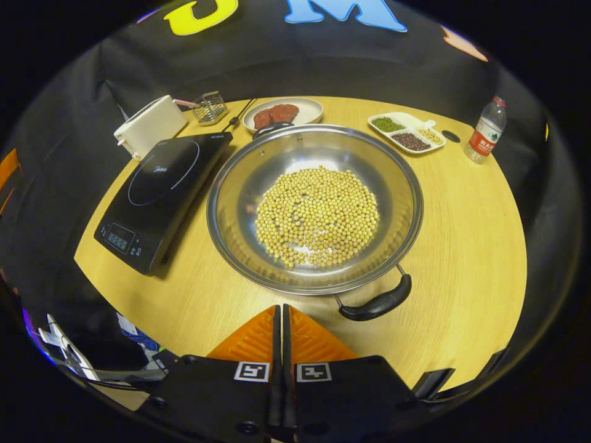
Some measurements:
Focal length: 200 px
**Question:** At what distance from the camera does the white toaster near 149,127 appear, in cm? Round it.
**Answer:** I'd estimate 41cm.

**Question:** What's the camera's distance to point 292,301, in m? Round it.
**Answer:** Estimated at 0.23m.

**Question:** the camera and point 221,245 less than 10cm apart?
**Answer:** no

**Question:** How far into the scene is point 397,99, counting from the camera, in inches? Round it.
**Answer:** Looks like 17in.

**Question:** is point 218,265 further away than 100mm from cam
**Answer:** yes

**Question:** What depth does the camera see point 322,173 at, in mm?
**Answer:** The depth is 310mm.

